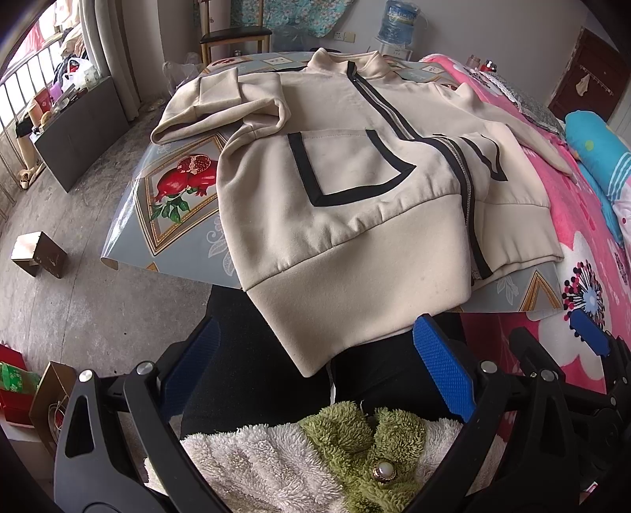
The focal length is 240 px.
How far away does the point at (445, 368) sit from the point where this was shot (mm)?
76 mm.

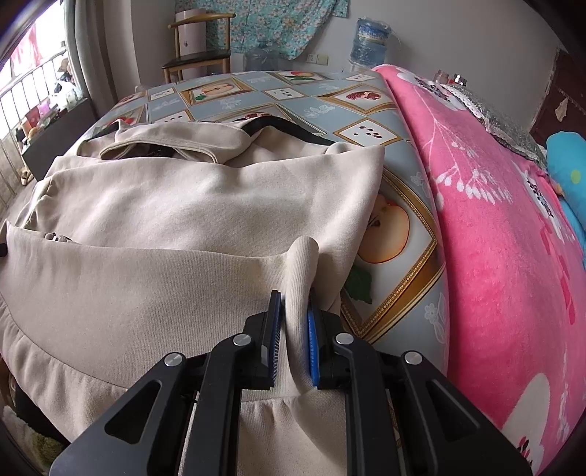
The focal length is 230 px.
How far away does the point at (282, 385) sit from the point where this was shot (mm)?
98 mm.

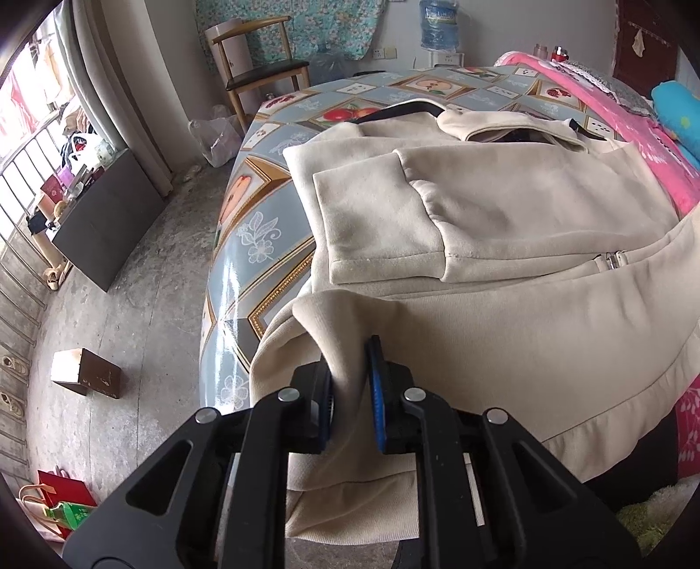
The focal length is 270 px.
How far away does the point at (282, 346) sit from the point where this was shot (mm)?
115 mm.

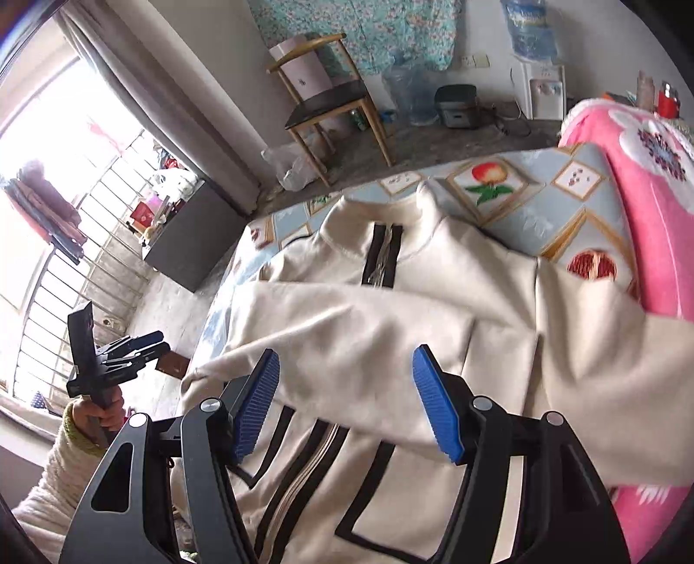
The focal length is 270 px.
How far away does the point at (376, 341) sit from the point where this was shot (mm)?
285 mm.

